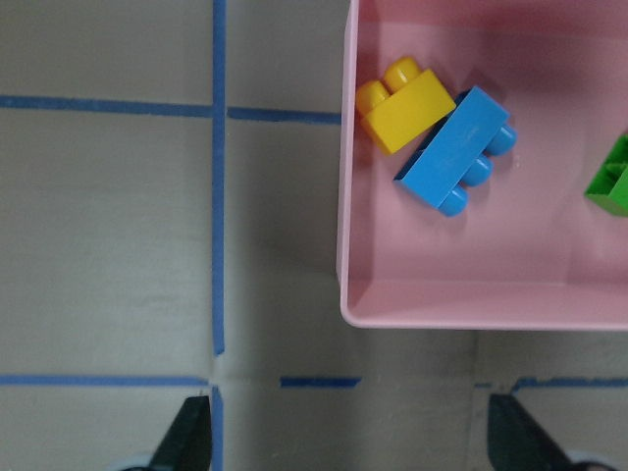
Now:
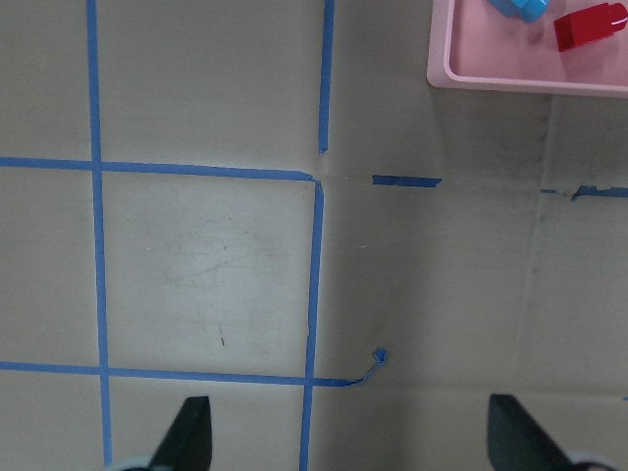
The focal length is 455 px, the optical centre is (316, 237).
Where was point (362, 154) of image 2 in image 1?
[267, 354]
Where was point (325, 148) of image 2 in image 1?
[221, 351]
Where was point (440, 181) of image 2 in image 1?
[359, 380]
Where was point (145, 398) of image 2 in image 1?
out of view
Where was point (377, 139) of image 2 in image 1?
[283, 338]
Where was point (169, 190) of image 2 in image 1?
[34, 405]
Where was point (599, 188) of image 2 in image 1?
[539, 380]
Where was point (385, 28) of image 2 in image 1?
[285, 216]
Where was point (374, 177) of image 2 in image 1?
[282, 379]
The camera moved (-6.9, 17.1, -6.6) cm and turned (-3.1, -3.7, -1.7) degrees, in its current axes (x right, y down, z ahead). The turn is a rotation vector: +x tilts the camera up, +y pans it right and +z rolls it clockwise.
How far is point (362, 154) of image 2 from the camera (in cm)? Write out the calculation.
In image 1: (267, 354)
Lens distortion: small
Without the rotation = (267, 354) rotated by (3.1, 3.7, 1.7) degrees = (294, 327)
Parallax in y = 327 − 154 = 173 px
Pixels from centre = 327 − 237 = 90 px
Depth = (focal length × move down − pixels from centre × move ahead) ÷ parallax = (455 × 17.1 − 90 × (-6.6)) ÷ 173 = (7780.5 − (-594)) ÷ 173 = 8374.5 ÷ 173 = 48.4 cm
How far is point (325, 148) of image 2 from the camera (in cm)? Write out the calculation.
In image 1: (221, 351)
Lens distortion: small
Without the rotation = (221, 351) rotated by (3.1, 3.7, 1.7) degrees = (249, 322)
Parallax in y = 322 − 148 = 174 px
Pixels from centre = 322 − 237 = 85 px
Depth = (focal length × move down − pixels from centre × move ahead) ÷ parallax = (455 × 17.1 − 85 × (-6.6)) ÷ 174 = (7780.5 − (-561)) ÷ 174 = 8341.5 ÷ 174 = 47.9 cm
